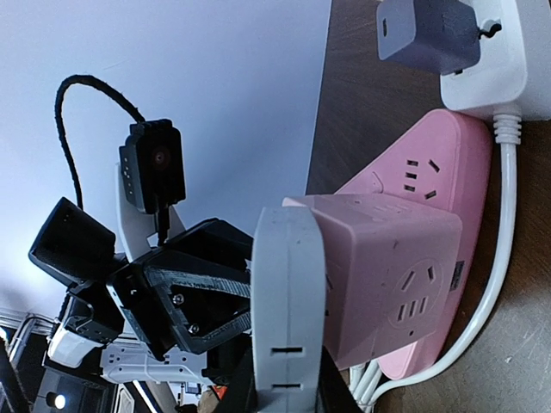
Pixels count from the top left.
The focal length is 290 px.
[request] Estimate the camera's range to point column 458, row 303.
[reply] about 5.2 inches
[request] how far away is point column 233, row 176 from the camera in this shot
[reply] about 18.1 inches
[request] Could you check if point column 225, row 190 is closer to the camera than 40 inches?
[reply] yes
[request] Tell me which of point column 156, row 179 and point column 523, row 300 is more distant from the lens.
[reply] point column 156, row 179
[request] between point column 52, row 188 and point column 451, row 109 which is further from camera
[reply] point column 52, row 188
